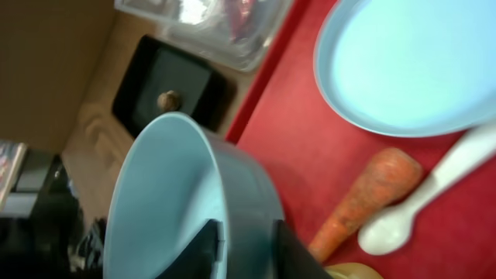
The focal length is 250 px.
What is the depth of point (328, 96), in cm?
26.7
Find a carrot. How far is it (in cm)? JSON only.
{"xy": [388, 179], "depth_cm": 20.1}
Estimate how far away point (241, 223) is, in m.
0.091
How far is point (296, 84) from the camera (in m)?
0.316
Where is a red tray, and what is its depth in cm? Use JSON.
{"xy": [312, 149], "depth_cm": 28.6}
